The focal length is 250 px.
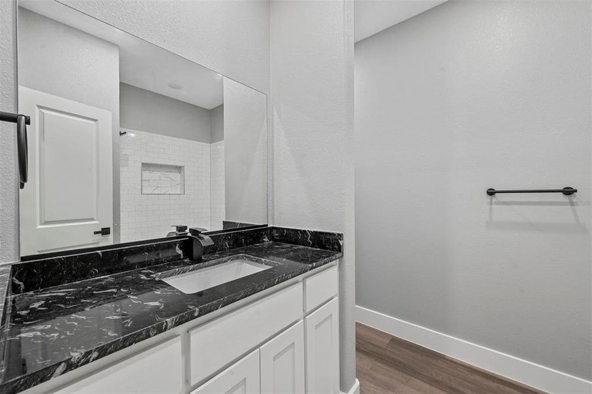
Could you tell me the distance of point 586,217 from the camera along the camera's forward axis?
1.42m

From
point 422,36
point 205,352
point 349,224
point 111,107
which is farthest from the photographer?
point 422,36

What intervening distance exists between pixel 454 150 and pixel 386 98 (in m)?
0.71

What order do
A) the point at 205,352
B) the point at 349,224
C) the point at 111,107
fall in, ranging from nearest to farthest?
the point at 205,352, the point at 111,107, the point at 349,224

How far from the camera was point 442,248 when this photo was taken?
1896 mm

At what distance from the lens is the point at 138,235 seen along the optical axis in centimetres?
111

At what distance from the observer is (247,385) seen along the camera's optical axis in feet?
2.73

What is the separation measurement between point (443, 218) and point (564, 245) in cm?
64

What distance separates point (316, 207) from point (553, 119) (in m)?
1.52

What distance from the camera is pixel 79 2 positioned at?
0.95 metres

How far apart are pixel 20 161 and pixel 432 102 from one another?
7.44 feet

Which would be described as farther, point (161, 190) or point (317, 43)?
point (317, 43)

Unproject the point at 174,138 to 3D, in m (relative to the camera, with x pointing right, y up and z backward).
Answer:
(-0.62, 0.29, -1.26)

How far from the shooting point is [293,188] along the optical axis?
1.63 metres

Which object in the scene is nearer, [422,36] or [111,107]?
[111,107]

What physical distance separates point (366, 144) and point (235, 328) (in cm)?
192

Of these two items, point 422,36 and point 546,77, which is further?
point 422,36

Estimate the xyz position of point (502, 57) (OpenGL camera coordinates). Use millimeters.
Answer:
(1367, 924, -1647)

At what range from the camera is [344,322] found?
1406 millimetres

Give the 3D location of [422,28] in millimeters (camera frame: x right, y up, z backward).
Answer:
(995, 1326, -1960)

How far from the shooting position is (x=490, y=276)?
1.70 m

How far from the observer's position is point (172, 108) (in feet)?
4.14

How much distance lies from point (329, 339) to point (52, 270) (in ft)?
3.94
